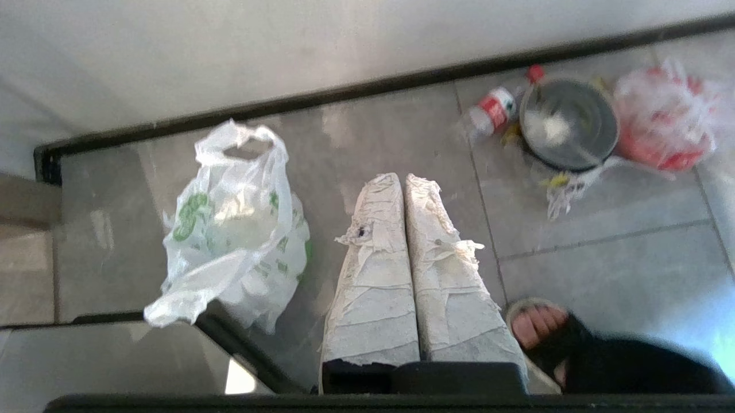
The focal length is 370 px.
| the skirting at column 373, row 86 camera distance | 71.5 centimetres. |
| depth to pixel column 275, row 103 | 71.0 centimetres. |
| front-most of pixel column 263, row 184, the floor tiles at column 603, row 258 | Pixel column 263, row 184. |
